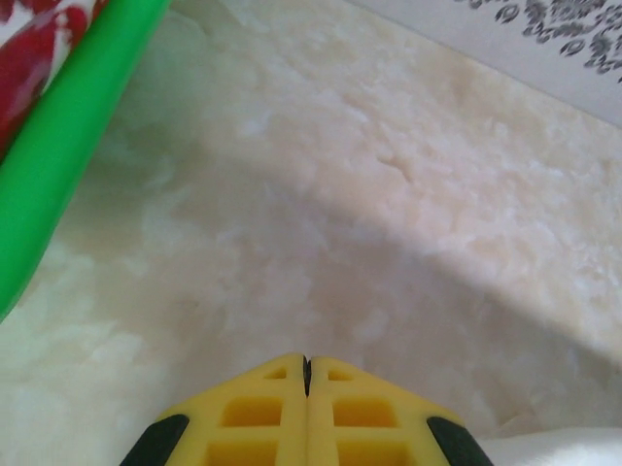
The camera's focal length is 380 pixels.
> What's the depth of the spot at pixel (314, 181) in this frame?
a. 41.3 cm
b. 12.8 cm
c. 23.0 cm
c. 23.0 cm
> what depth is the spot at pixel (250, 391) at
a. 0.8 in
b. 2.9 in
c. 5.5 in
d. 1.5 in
b. 2.9 in
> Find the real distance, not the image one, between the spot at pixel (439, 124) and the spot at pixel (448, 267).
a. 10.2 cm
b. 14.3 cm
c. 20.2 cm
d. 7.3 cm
a. 10.2 cm
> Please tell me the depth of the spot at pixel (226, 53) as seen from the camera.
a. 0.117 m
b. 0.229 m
b. 0.229 m
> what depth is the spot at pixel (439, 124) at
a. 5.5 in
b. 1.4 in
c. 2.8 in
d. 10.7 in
d. 10.7 in
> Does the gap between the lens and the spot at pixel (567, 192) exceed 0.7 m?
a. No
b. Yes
a. No
